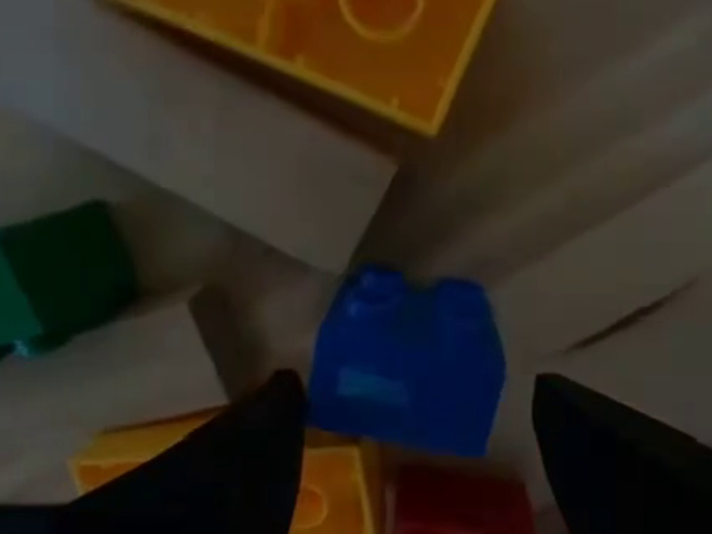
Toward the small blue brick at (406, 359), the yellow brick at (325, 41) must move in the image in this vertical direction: down.
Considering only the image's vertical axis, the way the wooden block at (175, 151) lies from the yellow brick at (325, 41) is down.
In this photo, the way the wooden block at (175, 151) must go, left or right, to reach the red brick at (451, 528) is right.
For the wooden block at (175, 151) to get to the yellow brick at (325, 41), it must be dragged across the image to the right.
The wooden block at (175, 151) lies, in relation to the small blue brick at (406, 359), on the left side of it in the image.
